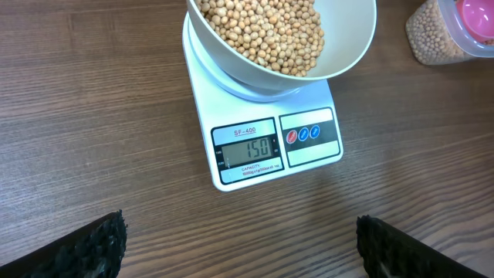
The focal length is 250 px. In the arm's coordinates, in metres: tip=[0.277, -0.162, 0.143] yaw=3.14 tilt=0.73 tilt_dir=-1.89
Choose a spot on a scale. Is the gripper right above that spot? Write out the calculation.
Scale: at (272, 135)
Going straight down, the gripper lands at: (202, 209)
Offset right in the picture: about 0.065 m
Offset up in the picture: about 0.074 m
Picture right, in the arm's axes = (cos(yaw), sin(yaw)) = (cos(3.14), sin(3.14)) = (-1.000, 0.002)
Picture up, in the arm's axes = (-sin(yaw), cos(yaw)) = (-0.002, -1.000)
Move = offset right * picture right + offset up * picture up = 0.065 * (-1.000, 0.002) + 0.074 * (-0.002, -1.000) = (-0.065, -0.074) m
New position = tip + move = (0.277, -0.162) + (-0.065, -0.074) = (0.212, -0.236) m
Length of the move = sqrt((-0.065)^2 + (-0.074)^2) = 0.098 m
Lined up (within 0.02 m)? 0.098 >= 0.02, so no
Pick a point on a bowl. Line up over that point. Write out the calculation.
Bowl: at (349, 15)
Going straight down, the gripper lands at: (202, 209)
Offset right in the picture: about 0.120 m
Offset up in the picture: about 0.180 m
Picture right, in the arm's axes = (cos(yaw), sin(yaw)) = (cos(3.14), sin(3.14)) = (-1.000, 0.002)
Picture up, in the arm's axes = (-sin(yaw), cos(yaw)) = (-0.002, -1.000)
Move = offset right * picture right + offset up * picture up = 0.120 * (-1.000, 0.002) + 0.180 * (-0.002, -1.000) = (-0.120, -0.180) m
New position = tip + move = (0.277, -0.162) + (-0.120, -0.180) = (0.157, -0.342) m
Length of the move = sqrt((-0.120)^2 + (-0.180)^2) = 0.216 m
Lined up before the move (within 0.02 m)? 0.216 >= 0.02, so no
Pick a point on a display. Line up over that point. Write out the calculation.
Display: at (245, 151)
Going straight down, the gripper lands at: (202, 209)
Offset right in the picture: about 0.038 m
Offset up in the picture: about 0.056 m
Picture right, in the arm's axes = (cos(yaw), sin(yaw)) = (cos(3.14), sin(3.14)) = (-1.000, 0.002)
Picture up, in the arm's axes = (-sin(yaw), cos(yaw)) = (-0.002, -1.000)
Move = offset right * picture right + offset up * picture up = 0.038 * (-1.000, 0.002) + 0.056 * (-0.002, -1.000) = (-0.038, -0.056) m
New position = tip + move = (0.277, -0.162) + (-0.038, -0.056) = (0.239, -0.218) m
Length of the move = sqrt((-0.038)^2 + (-0.056)^2) = 0.068 m
Lined up before the move (within 0.02 m)? 0.068 >= 0.02, so no
